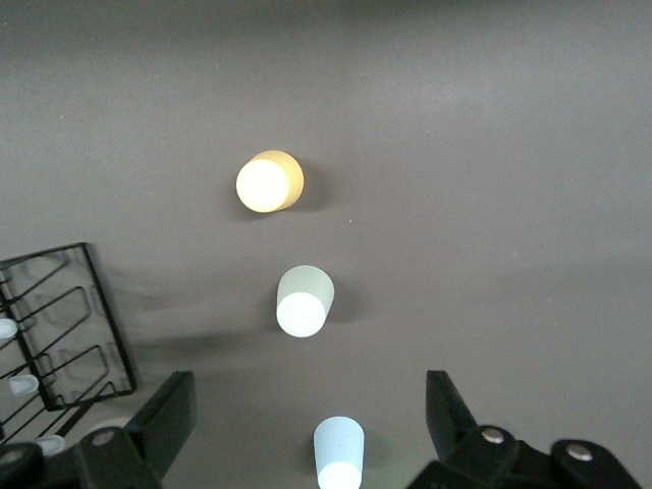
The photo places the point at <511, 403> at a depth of 58.2 cm.
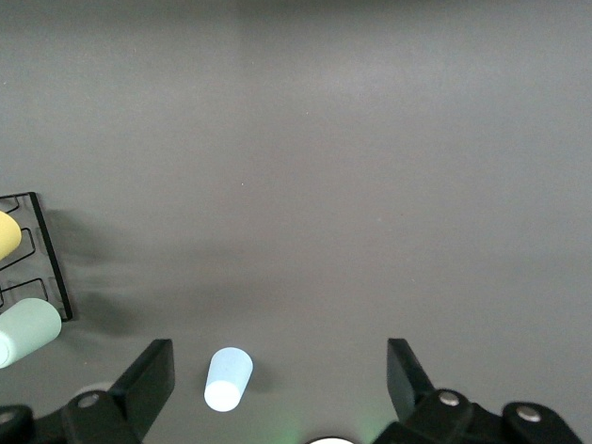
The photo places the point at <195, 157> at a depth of 56.7 cm.
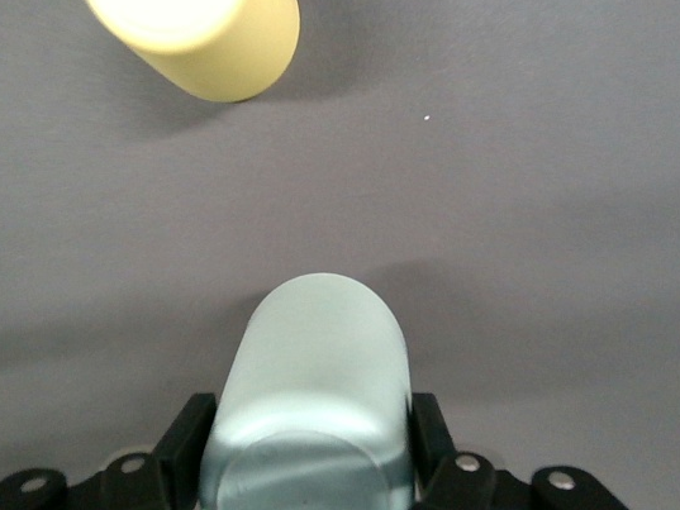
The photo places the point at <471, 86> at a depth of 24.5 cm.
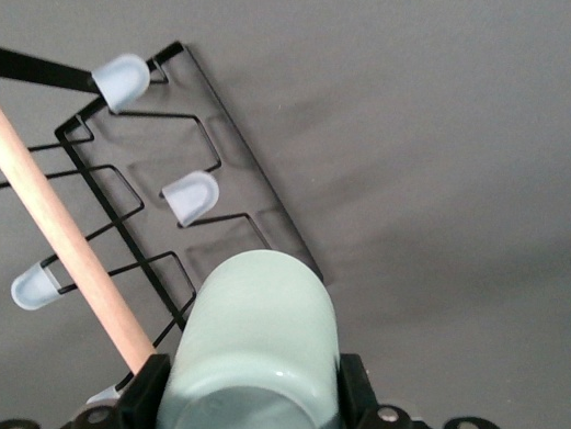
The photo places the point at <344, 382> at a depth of 13.6 cm.
